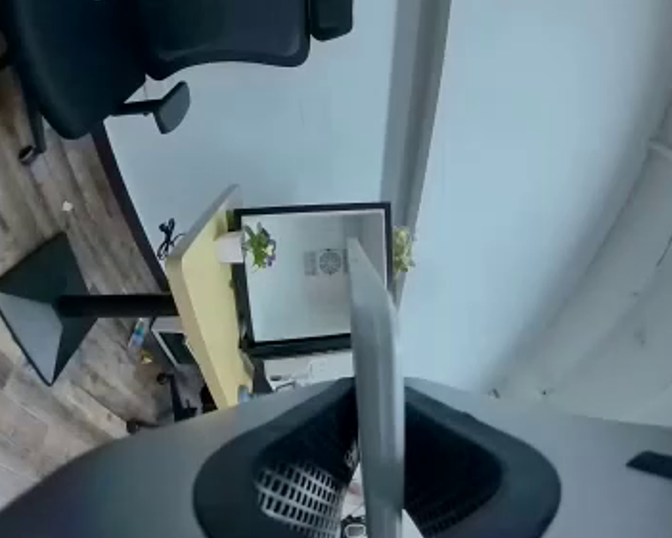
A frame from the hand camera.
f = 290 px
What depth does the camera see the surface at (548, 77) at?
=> About 35.0 inches from the camera.
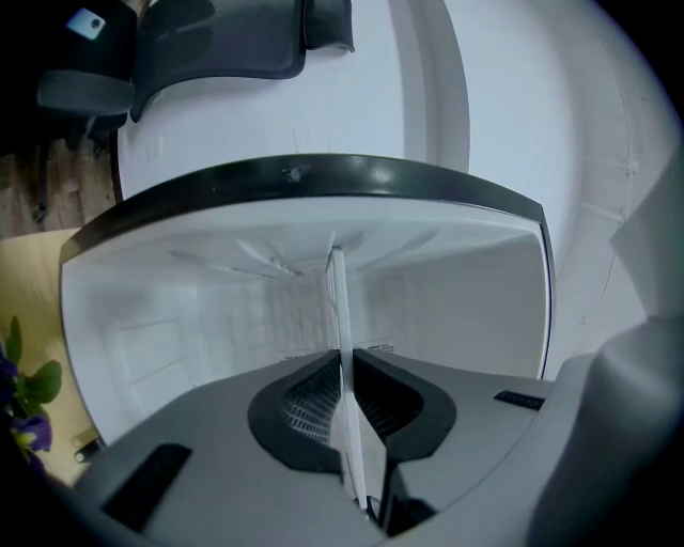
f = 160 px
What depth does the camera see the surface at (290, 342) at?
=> About 9.4 inches from the camera.
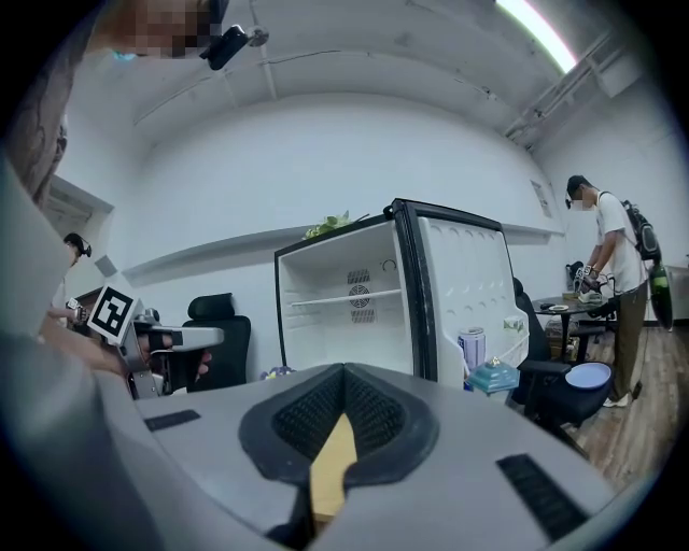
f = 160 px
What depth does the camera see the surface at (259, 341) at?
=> About 35.7 inches from the camera.
